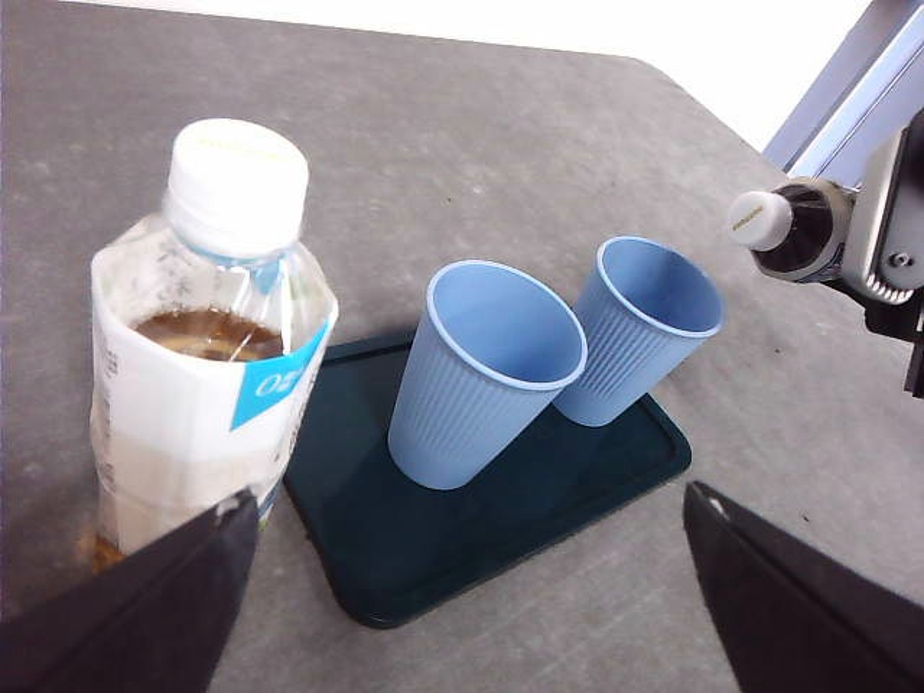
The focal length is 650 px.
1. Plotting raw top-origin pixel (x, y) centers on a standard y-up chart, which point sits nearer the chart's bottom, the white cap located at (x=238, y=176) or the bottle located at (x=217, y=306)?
the white cap
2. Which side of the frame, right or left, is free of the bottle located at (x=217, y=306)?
right
